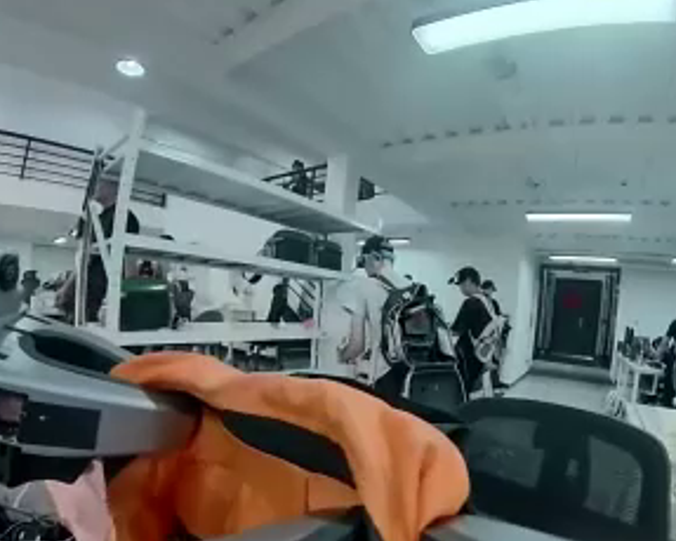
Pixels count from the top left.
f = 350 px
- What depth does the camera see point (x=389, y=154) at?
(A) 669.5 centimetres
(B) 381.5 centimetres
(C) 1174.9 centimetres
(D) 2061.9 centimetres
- (B) 381.5 centimetres
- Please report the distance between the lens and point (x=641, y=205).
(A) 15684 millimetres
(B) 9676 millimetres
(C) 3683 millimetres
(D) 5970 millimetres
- (C) 3683 millimetres
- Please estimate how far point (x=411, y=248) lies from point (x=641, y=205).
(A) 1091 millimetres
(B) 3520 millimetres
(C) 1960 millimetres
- (B) 3520 millimetres
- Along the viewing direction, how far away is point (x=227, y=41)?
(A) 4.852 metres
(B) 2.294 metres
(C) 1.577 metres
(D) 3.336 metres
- (B) 2.294 metres
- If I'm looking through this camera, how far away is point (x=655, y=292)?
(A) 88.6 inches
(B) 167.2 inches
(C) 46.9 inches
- (B) 167.2 inches
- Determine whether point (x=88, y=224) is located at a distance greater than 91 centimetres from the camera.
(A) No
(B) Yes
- (B) Yes
